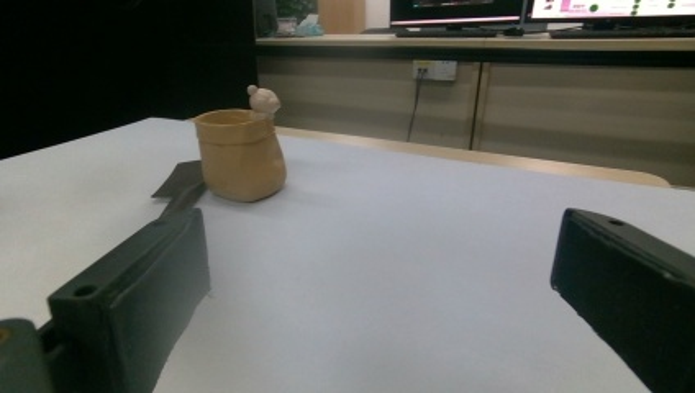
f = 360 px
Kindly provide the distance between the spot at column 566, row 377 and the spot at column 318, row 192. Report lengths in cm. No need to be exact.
The distance of the spot at column 566, row 377 from the spot at column 318, row 192 is about 25 centimeters.

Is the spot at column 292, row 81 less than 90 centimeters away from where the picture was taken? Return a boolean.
False

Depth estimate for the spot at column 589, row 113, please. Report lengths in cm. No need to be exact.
From the viewpoint of this photo, the spot at column 589, row 113 is 131 centimeters away.

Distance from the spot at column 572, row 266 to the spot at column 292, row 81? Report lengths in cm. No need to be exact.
The distance separating the spot at column 292, row 81 and the spot at column 572, row 266 is roughly 177 centimeters.

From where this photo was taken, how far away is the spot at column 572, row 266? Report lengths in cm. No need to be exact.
The spot at column 572, row 266 appears at a camera distance of 8 centimeters.

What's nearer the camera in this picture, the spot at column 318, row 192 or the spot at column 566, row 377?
The spot at column 318, row 192 and the spot at column 566, row 377 differ in depth, and the closer of them is the spot at column 566, row 377.

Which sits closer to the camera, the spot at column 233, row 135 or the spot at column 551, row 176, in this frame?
Out of the spot at column 233, row 135 and the spot at column 551, row 176, closest to the camera is the spot at column 233, row 135.

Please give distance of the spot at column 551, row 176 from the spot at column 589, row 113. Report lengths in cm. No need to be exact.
The vector from the spot at column 551, row 176 to the spot at column 589, row 113 has a length of 119 centimeters.

